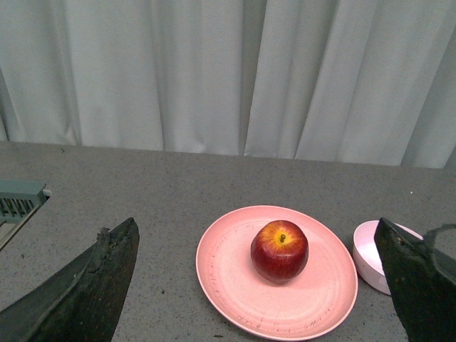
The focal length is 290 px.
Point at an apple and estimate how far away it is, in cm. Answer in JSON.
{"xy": [279, 247], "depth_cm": 37.1}
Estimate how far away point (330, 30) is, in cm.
53.4
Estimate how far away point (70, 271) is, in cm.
7.1
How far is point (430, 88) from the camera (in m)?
0.625
